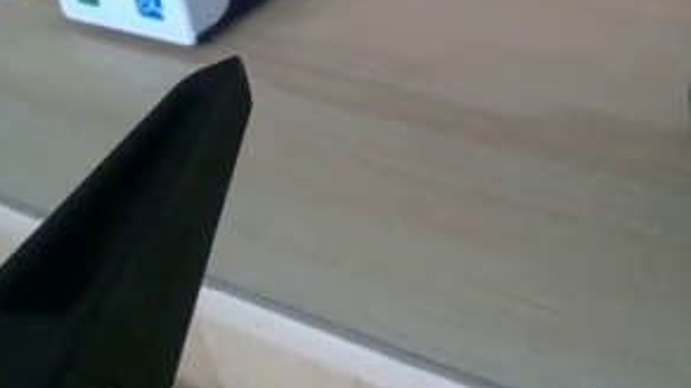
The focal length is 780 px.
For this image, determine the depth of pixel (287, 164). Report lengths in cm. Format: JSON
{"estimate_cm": 33.8}
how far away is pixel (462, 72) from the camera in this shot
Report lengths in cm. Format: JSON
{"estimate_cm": 36.0}
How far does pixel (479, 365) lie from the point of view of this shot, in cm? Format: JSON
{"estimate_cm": 25.0}
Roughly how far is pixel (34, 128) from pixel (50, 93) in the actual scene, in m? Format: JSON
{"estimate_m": 0.027}
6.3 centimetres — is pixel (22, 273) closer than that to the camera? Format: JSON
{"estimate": false}
